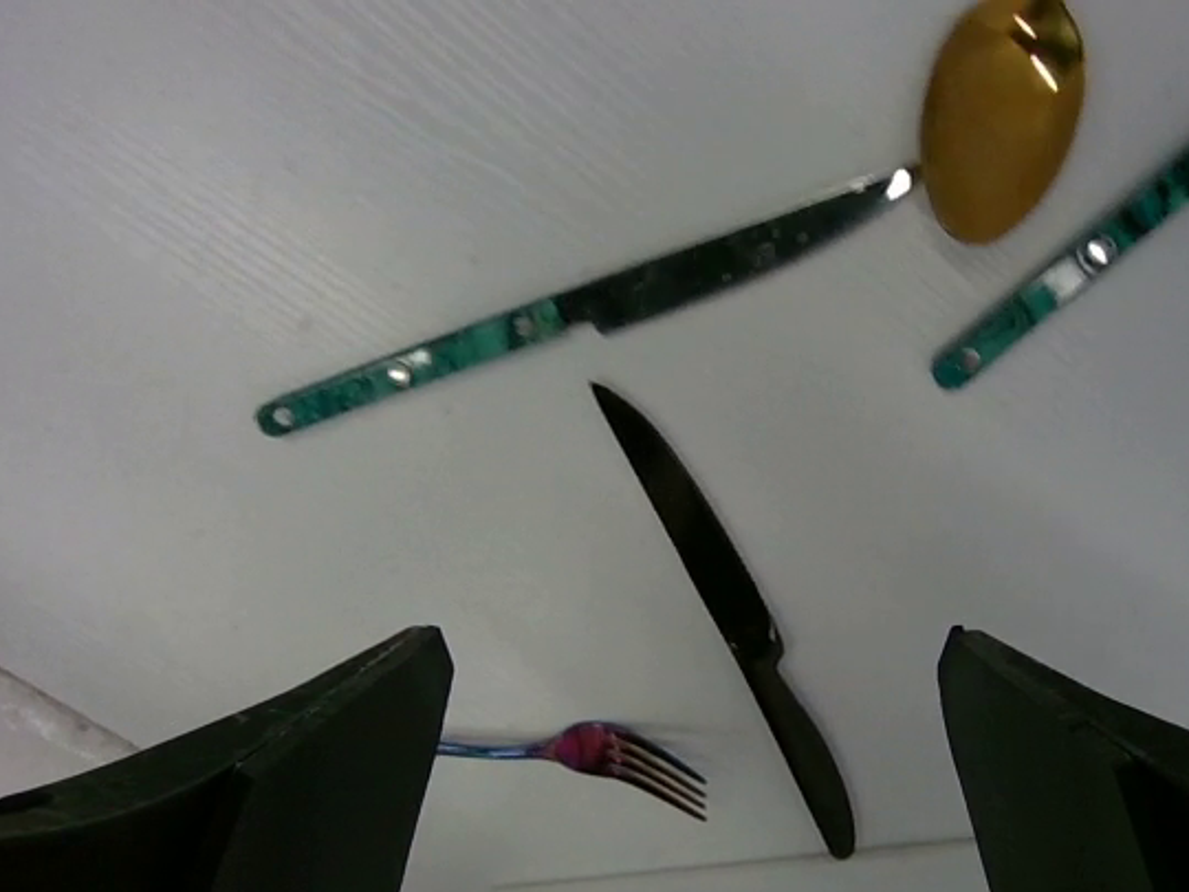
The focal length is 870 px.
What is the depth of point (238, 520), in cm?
32.0
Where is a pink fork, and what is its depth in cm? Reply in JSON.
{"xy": [619, 760], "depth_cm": 34.5}
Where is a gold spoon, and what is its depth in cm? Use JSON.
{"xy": [1000, 111], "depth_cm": 22.1}
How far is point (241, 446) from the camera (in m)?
0.307
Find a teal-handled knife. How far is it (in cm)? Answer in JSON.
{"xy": [564, 311], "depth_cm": 27.3}
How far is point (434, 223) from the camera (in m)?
0.268
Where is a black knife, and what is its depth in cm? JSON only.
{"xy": [727, 617], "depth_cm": 31.4}
